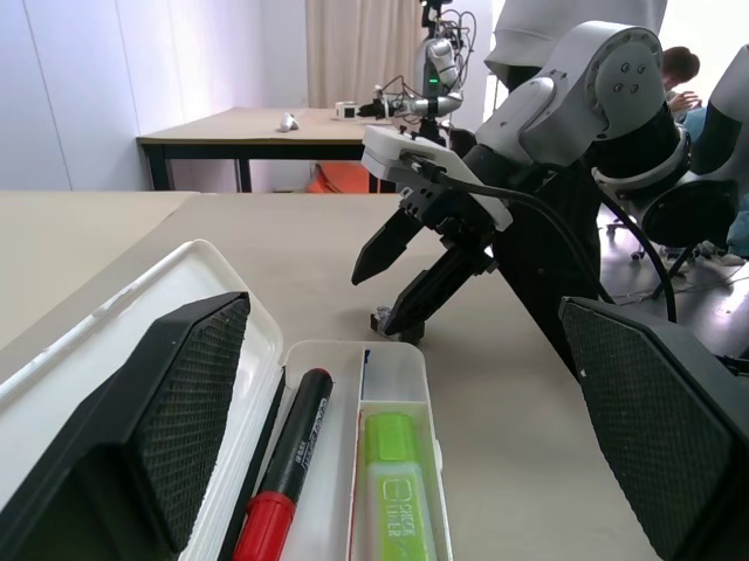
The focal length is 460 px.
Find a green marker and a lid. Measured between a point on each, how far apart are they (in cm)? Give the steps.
Green marker: at (399, 525), depth ≈ 17.5 cm
Lid: at (389, 431), depth ≈ 21.5 cm
Gap across the image ≈ 2.3 cm
Depth gap = 21.5 - 17.5 = 4.0 cm
Straight-line distance = √(gap across the image² + depth gap²) = √(2.3² + 4.0²) = 4.6 cm
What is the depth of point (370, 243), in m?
0.34
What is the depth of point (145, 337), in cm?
7.2
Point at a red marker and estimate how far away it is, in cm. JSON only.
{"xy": [272, 507], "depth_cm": 18.2}
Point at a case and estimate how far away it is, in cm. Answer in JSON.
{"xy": [378, 376], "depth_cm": 28.2}
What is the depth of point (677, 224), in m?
0.35
